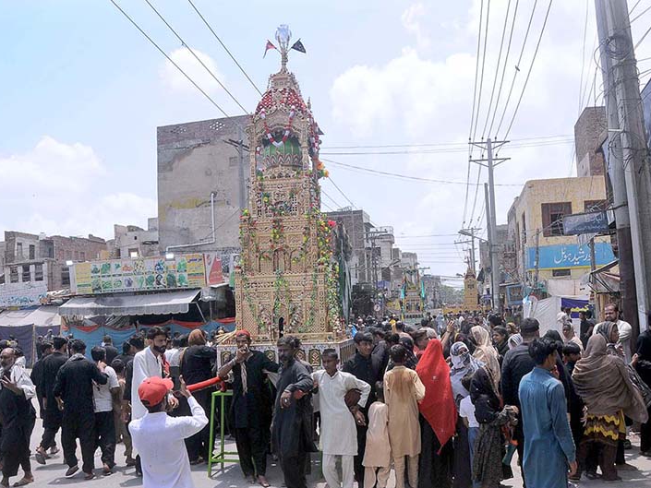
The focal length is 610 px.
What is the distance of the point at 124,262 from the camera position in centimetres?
2525

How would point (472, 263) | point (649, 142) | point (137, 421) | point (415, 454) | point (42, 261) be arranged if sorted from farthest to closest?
point (472, 263) → point (42, 261) → point (649, 142) → point (415, 454) → point (137, 421)

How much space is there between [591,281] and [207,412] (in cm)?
1054

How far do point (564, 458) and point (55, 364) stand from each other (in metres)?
7.36

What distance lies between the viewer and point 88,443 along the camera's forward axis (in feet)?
27.4

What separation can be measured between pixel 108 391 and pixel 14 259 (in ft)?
113

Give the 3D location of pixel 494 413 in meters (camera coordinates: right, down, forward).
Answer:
(1.65, 1.66, 5.98)

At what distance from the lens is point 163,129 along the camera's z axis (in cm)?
3715

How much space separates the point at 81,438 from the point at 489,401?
565cm

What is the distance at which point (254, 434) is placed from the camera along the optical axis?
7.79m

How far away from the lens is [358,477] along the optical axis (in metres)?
7.36

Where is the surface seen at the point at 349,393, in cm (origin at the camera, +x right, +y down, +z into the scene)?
(27, 169, 686)

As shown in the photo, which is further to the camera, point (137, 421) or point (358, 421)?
point (358, 421)

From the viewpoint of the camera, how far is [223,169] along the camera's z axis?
35.5 meters

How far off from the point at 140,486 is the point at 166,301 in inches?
657

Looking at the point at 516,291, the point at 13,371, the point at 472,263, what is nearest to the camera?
the point at 13,371

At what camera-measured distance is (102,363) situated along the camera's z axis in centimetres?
947

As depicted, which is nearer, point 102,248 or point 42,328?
point 42,328

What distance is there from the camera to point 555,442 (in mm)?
5127

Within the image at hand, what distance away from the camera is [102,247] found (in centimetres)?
4541

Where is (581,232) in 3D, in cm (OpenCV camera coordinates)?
(546, -24, 1308)

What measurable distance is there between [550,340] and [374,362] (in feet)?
8.74

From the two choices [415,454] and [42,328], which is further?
[42,328]
